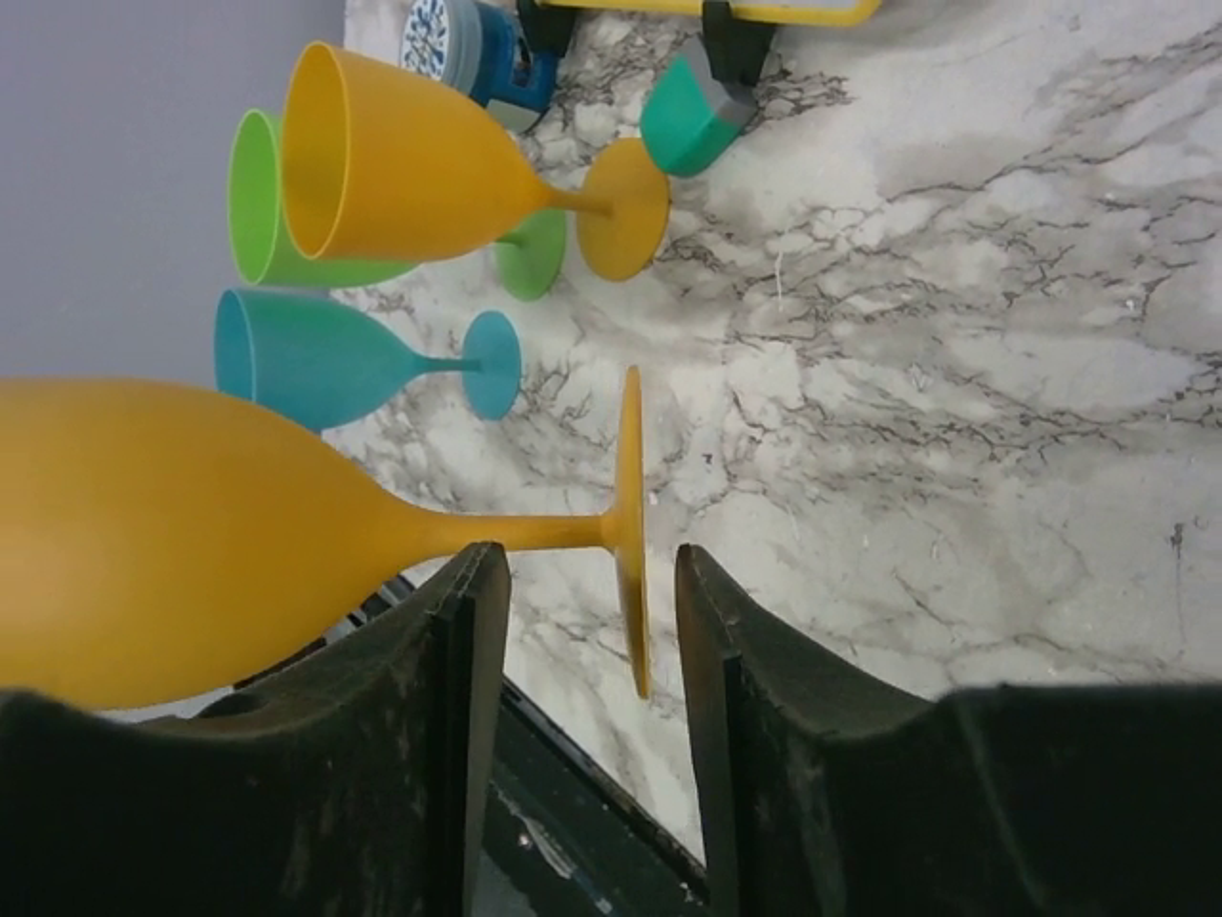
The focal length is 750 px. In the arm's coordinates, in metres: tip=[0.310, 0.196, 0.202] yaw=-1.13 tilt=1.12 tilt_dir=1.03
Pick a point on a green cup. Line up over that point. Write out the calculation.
Green cup: at (256, 180)
Where the gripper would land: (993, 503)
Offset right in the image: about -0.301 m
Offset up in the image: about 0.165 m
Image right, in the arm's axes = (cos(yaw), sin(yaw)) = (cos(-1.13), sin(-1.13)) = (0.427, -0.904)
Image up, in the arm's axes = (-sin(yaw), cos(yaw)) = (0.904, 0.427)
Move = offset right * image right + offset up * image up = -0.301 * (0.427, -0.904) + 0.165 * (0.904, 0.427) = (0.021, 0.343) m
Goal = tip + move = (0.310, 0.196) + (0.021, 0.343) = (0.331, 0.539) m
Length of the move = sqrt(0.021^2 + 0.343^2) = 0.344 m
Lined up before moving (within 0.02 m)? 0.344 >= 0.02, so no
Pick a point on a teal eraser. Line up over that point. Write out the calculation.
Teal eraser: at (694, 115)
Where the gripper would land: (993, 503)
Offset right in the image: about -0.118 m
Offset up in the image: about 0.172 m
Image right, in the arm's axes = (cos(yaw), sin(yaw)) = (cos(-1.13), sin(-1.13)) = (0.427, -0.904)
Image up, in the arm's axes = (-sin(yaw), cos(yaw)) = (0.904, 0.427)
Move = offset right * image right + offset up * image up = -0.118 * (0.427, -0.904) + 0.172 * (0.904, 0.427) = (0.105, 0.180) m
Goal = tip + move = (0.310, 0.196) + (0.105, 0.180) = (0.415, 0.376) m
Length of the move = sqrt(0.105^2 + 0.180^2) = 0.208 m
Lined up before moving (within 0.02 m)? 0.208 >= 0.02, so no
